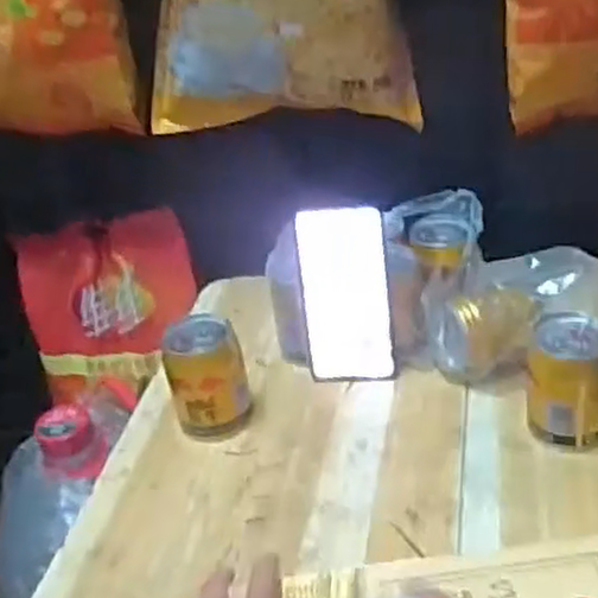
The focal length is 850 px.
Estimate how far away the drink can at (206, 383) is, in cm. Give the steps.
Edges: (189, 314), (224, 436)
Physical size: about 10.7 cm
Size in the image = sqrt((224 - 189)^2 + (436 - 314)^2) = 127 px
Distance = focal length * physical size / size in the image = 850 * 10.7 / 127 = 71.6 cm
